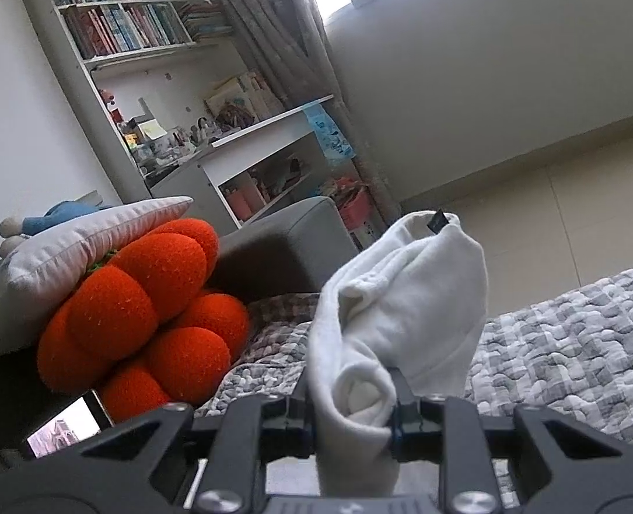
Could you estimate how far point [208, 139] is from the camera, in m? Reply in plain English. Around 1.74m.
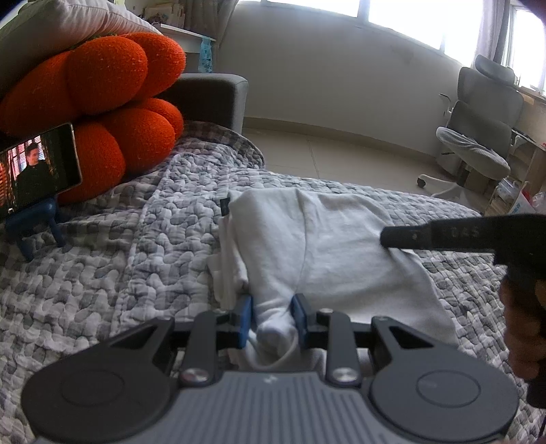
Could you estimate how far point [453, 132] is from the camera, in m? Reply in plain English. Around 1.04m.
